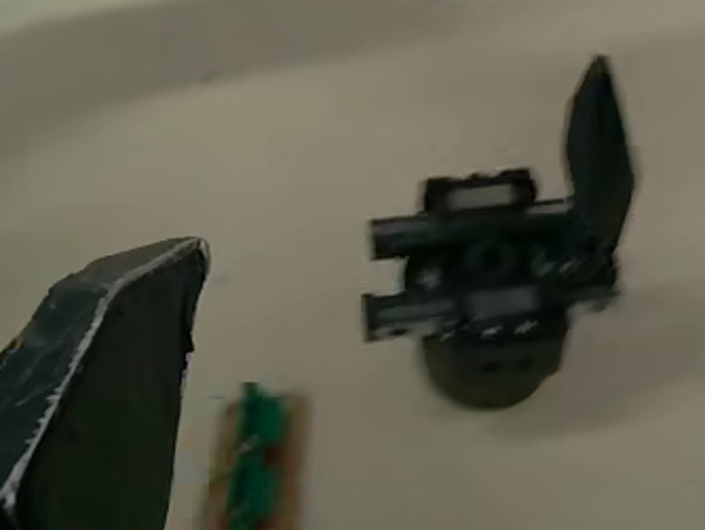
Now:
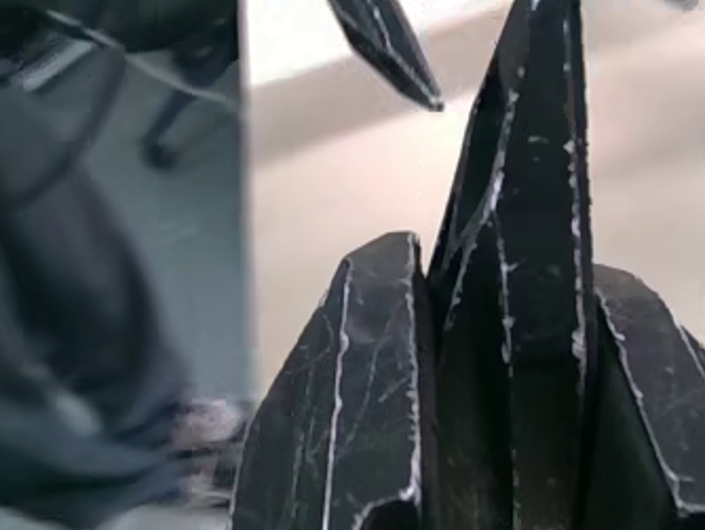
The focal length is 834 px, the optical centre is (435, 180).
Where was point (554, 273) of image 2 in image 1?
moved
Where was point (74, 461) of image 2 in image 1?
out of view
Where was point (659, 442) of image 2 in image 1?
on the gripper
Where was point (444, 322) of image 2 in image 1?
on the gripper
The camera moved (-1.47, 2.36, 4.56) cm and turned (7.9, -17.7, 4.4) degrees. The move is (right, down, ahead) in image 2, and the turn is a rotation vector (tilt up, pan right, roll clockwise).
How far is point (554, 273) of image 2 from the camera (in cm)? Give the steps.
In image 1: it moved, so can't triangulate
Estimated depth ≈ 6.9 cm
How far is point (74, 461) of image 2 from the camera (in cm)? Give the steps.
In image 1: out of view, so can't triangulate
Estimated depth ≈ 84.5 cm
